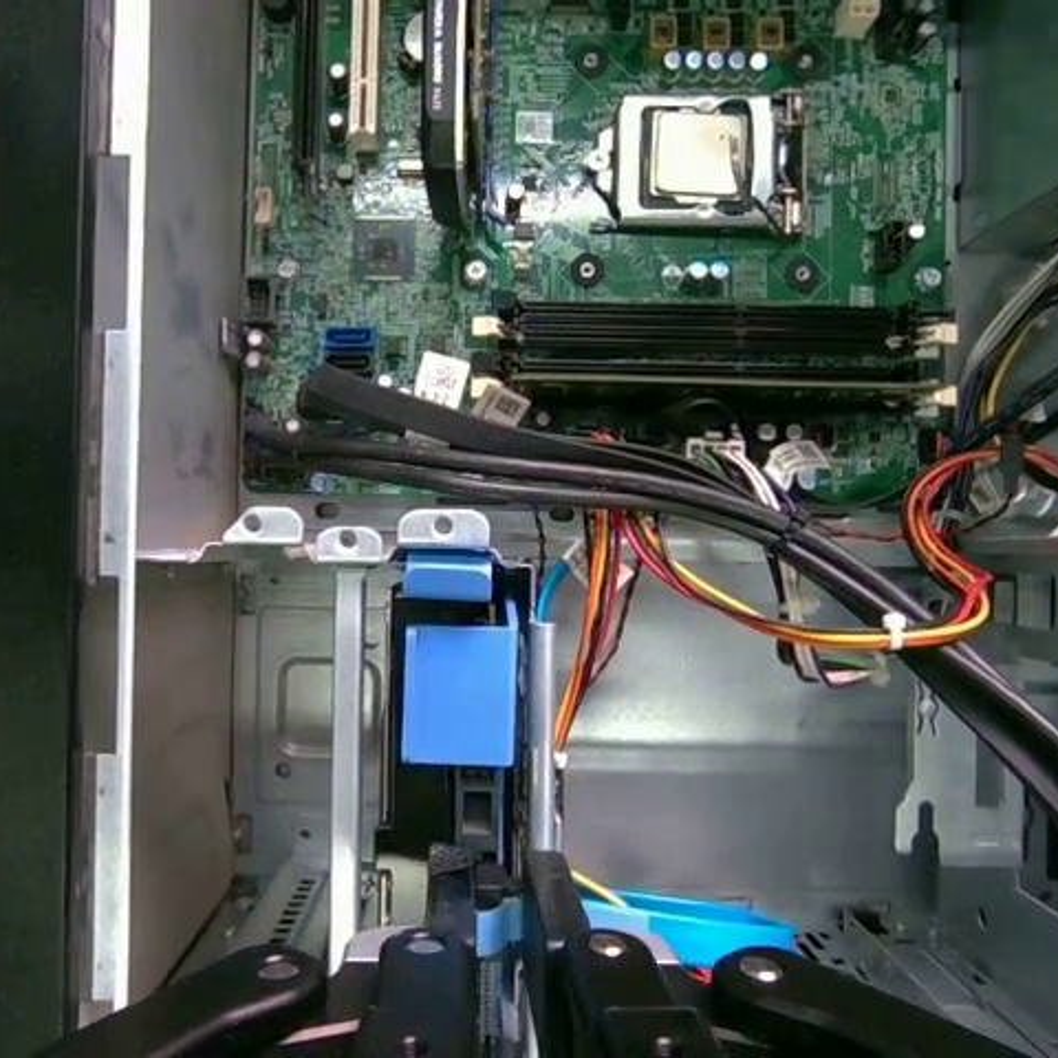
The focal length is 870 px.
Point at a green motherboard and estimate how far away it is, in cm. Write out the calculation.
Pixel: (349, 252)
Edges: (250, 210), (944, 210)
Apparent span = 944 - 250 = 694 px
True span ≈ 24.3 cm
Distance from the camera = focal length × true span / apparent span = 870 × 24.3 / 694 = 30.5 cm
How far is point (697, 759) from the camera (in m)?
0.317
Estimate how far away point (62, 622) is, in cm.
14.9
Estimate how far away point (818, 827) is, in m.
0.315
